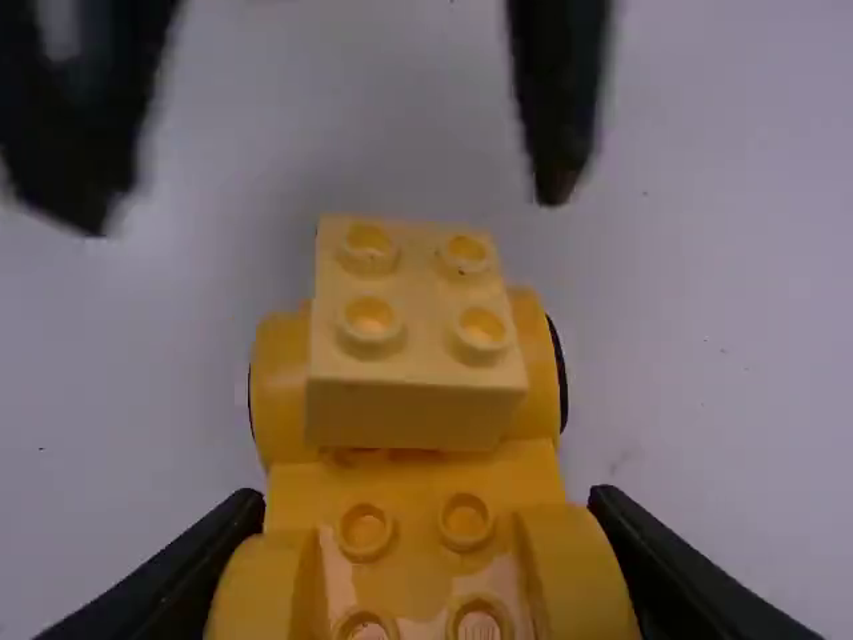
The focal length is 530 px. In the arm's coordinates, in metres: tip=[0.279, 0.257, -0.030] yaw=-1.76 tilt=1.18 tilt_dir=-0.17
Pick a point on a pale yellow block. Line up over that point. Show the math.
Pale yellow block: at (407, 327)
Going straight down, the gripper lands at: (432, 518)
Gap right in the image ≈ -0.001 m
Gap up in the image ≈ 0.015 m
Image right, in the arm's axes = (cos(yaw), sin(yaw)) = (cos(-1.76), sin(-1.76)) = (-0.188, -0.982)
Image up, in the arm's axes = (-sin(yaw), cos(yaw)) = (0.982, -0.188)
Move = gap right × image right + gap up × image up = -0.001 × (-0.188, -0.982) + 0.015 × (0.982, -0.188) = (0.015, -0.002) m
Goal = tip + move = (0.279, 0.257) + (0.015, -0.002) = (0.294, 0.255) m
Length of the move = √(0.015² + (-0.002)²) = 0.015 m
Already lined up (within 0.02 m)? 0.015 < 0.02, so yes
